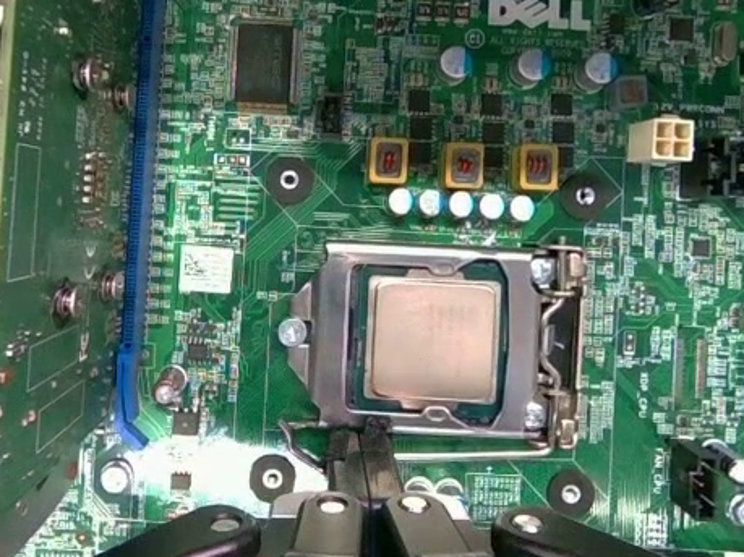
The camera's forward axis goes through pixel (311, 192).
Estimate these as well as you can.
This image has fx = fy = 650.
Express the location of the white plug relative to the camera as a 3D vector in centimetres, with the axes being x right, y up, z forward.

8.5, 1.3, 15.1

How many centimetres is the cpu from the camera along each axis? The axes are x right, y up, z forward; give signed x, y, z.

2.9, -3.6, 15.6

